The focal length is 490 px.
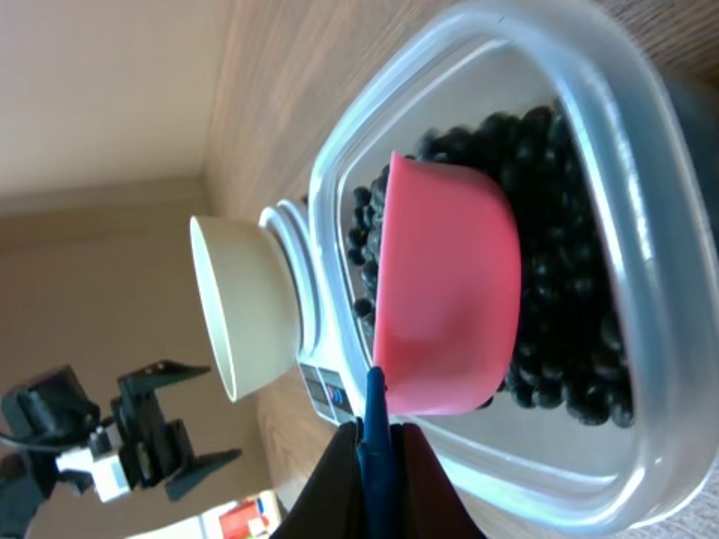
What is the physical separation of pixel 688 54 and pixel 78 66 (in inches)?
27.76

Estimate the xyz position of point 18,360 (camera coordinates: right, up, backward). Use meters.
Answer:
(-0.706, -0.189, -1.035)

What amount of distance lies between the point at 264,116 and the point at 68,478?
0.432 m

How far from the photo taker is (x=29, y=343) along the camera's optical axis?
104.2cm

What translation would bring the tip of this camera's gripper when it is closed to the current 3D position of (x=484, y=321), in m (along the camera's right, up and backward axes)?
(0.027, 0.022, -0.026)

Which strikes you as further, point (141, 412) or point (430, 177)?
point (141, 412)

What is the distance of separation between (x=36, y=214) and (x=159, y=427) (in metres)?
0.759

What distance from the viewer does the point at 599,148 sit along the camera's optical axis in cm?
7.4

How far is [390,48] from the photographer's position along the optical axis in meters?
0.266

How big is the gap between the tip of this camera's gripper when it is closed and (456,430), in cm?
7.5

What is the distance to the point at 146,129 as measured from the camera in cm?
85.8

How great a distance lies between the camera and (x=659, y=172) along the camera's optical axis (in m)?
0.071

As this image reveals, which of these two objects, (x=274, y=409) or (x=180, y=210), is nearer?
(x=274, y=409)

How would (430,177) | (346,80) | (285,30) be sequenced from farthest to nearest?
(285,30) > (346,80) > (430,177)

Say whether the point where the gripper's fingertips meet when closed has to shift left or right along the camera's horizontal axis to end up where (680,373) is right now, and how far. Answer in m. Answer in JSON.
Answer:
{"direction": "right", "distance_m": 0.045}

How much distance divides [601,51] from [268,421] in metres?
1.020

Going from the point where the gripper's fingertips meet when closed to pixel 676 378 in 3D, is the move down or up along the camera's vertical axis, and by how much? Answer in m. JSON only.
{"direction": "up", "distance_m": 0.018}

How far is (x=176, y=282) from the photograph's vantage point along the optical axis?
113.5cm

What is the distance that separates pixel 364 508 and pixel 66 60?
714mm

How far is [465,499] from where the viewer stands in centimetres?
29.1

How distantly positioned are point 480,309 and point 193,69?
695mm

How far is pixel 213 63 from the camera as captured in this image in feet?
2.261

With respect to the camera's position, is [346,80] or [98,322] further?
[98,322]

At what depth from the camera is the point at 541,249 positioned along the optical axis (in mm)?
125

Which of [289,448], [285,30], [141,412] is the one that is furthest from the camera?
[289,448]

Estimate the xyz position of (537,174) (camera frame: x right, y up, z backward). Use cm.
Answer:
(4.6, 2.4, -12.2)

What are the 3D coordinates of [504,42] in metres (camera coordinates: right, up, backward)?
(0.030, 0.046, -0.097)
